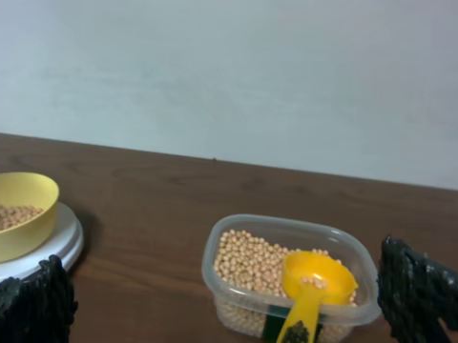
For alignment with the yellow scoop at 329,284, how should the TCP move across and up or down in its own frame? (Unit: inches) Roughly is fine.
Aligning the claw with the yellow scoop at 329,284 in the gripper's own frame takes 4 inches right and 6 inches down.
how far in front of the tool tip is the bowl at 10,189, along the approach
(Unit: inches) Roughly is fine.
The remaining forward travel before the fingers are even with the bowl at 10,189 is 10 inches.
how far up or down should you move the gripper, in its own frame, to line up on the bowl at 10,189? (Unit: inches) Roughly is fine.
In the gripper's own frame, the vertical correction needed to align with the bowl at 10,189 is 4 inches down.
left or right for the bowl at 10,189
To grasp the bowl at 10,189, the jaws have to slide left.
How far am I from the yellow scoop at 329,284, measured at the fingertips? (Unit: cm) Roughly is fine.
The distance from the fingertips to the yellow scoop at 329,284 is 24 centimetres.
